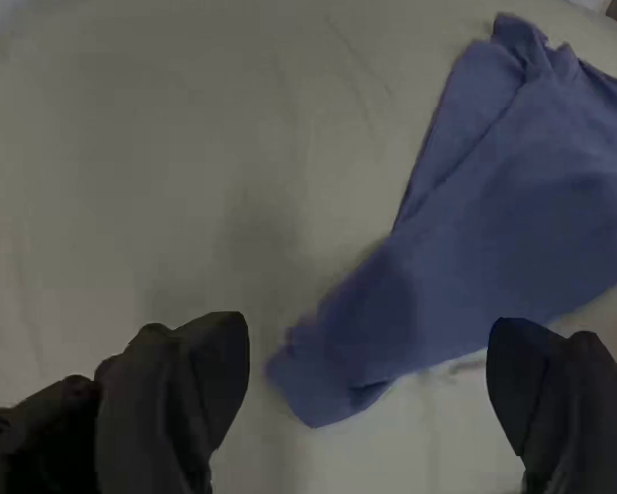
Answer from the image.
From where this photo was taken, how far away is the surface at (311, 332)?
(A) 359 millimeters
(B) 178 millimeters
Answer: B
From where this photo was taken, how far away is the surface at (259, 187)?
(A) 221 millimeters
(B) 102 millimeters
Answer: A
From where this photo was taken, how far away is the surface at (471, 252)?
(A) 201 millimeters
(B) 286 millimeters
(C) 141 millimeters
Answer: A
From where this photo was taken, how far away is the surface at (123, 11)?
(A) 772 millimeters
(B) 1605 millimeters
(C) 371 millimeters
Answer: C
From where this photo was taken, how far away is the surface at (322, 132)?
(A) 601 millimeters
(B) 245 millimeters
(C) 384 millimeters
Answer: B
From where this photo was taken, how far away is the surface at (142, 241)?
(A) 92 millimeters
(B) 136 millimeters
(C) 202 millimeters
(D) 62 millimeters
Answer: C
